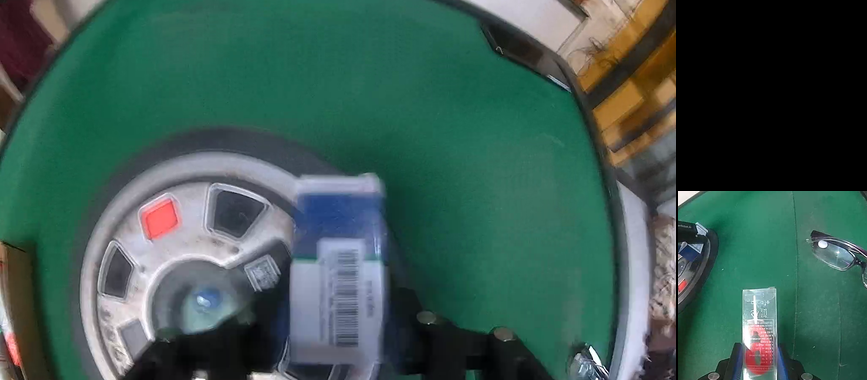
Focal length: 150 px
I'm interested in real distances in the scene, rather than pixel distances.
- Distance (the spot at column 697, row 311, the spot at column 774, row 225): 0.193 m.
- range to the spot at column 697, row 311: 0.226 m.
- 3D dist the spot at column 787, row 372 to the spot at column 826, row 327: 0.088 m.
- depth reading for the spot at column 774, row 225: 0.246 m.
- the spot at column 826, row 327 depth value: 0.150 m.
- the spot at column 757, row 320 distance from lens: 0.122 m.
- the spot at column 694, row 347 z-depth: 0.197 m.
